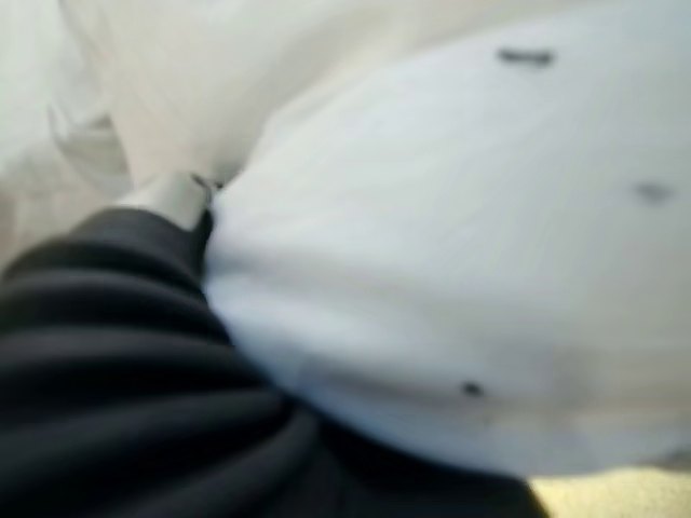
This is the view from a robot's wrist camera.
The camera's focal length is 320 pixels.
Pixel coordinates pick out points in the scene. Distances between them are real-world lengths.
Q: What is the distance between point (398, 439) and point (379, 436), measured point to point?
A: 0.004 m.
Q: Please report the distance between the lens and point (379, 436).
A: 0.062 m.
Q: Can you tell me whether point (18, 246) or point (398, 439) is closer to the camera?
A: Point (398, 439).
Q: From the camera's point of view, is point (110, 189) more than 0.4 m away? Reply YES or NO.
A: NO.
Q: Which of point (46, 33) and point (22, 246) is the camera farther from?
A: Point (22, 246).
